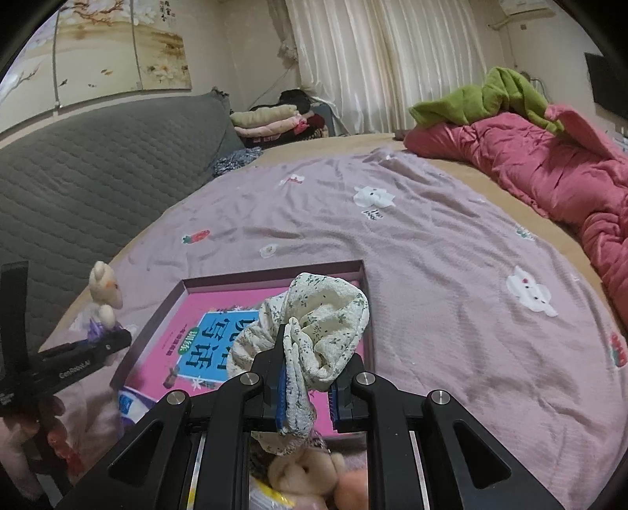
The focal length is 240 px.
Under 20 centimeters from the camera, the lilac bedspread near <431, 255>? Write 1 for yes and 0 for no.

0

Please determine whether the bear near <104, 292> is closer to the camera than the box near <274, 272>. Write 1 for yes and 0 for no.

1

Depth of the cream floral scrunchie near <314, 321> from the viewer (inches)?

4.0 inches

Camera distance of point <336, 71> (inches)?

76.0 inches

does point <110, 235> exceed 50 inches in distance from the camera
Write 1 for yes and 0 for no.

0

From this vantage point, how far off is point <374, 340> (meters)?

0.239 meters

